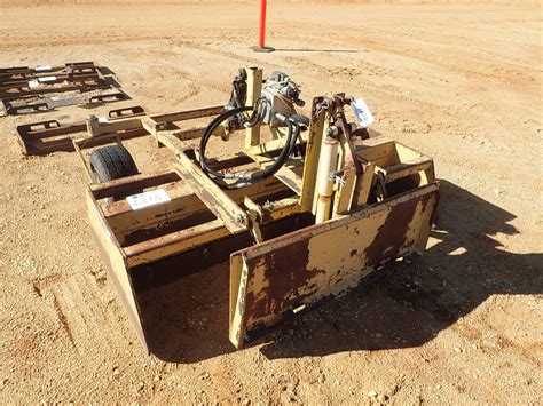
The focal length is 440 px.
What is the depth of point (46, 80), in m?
7.69
